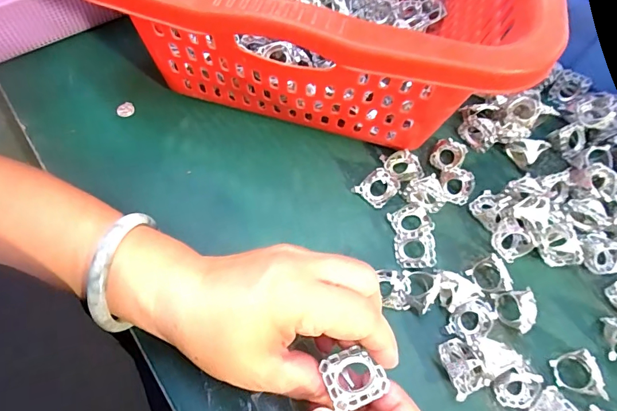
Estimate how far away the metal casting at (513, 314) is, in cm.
27.7
